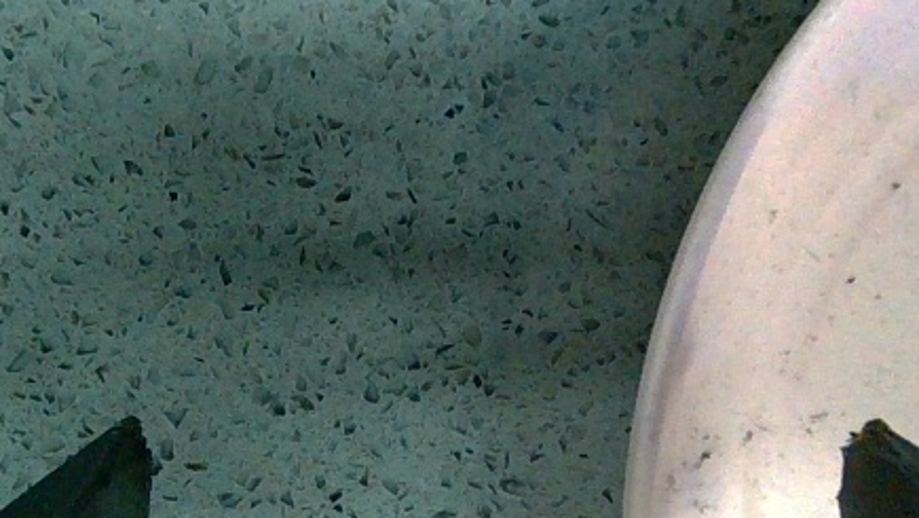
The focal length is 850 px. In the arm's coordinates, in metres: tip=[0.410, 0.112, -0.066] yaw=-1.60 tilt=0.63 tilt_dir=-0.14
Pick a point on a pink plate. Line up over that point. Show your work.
Pink plate: at (884, 282)
Spot straight below the gripper: (458, 433)
Gap right in the image ≈ 0.068 m
Gap up in the image ≈ 0.025 m
Image right, in the arm's axes = (cos(yaw), sin(yaw)) = (cos(-1.60), sin(-1.60)) = (-0.029, -1.000)
Image up, in the arm's axes = (-sin(yaw), cos(yaw)) = (1.000, -0.029)
Move = gap right * image right + gap up * image up = 0.068 * (-0.029, -1.000) + 0.025 * (1.000, -0.029) = (0.023, -0.069) m
Target = tip + move = (0.410, 0.112) + (0.023, -0.069) = (0.433, 0.043) m
Distance to move = sqrt(0.023^2 + (-0.069)^2) = 0.073 m
Lined up before the move (within 0.02 m)? 0.073 >= 0.02, so no
